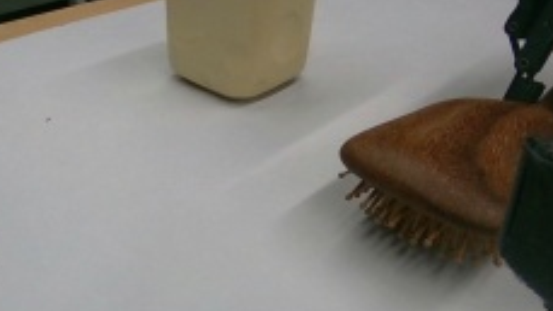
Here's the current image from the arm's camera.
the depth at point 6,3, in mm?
1657 millimetres.
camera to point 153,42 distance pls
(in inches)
18 inches.
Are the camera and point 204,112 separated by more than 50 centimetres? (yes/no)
No.
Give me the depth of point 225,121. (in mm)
335 millimetres.
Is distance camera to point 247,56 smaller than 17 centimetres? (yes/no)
No.
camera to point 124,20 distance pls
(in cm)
49 centimetres.
